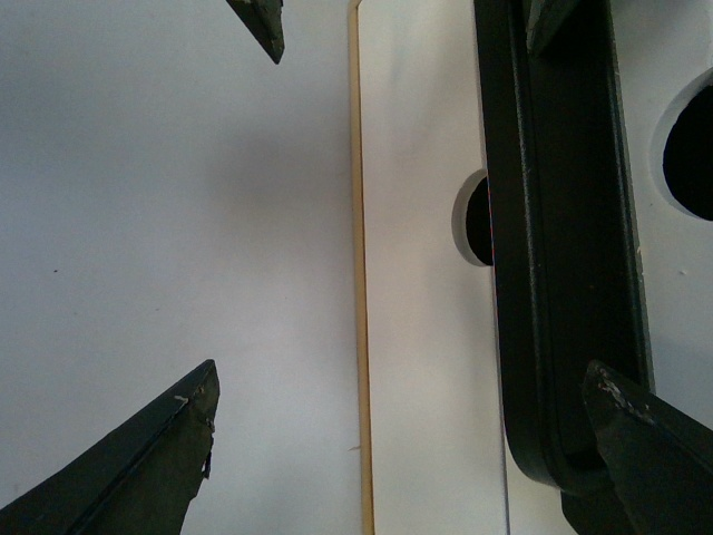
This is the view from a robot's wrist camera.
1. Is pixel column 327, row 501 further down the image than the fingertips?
yes
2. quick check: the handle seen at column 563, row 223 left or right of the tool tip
right
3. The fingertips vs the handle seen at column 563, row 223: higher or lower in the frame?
lower
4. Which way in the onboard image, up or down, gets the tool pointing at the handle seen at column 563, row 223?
up
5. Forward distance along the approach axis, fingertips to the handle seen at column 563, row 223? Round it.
approximately 4 cm
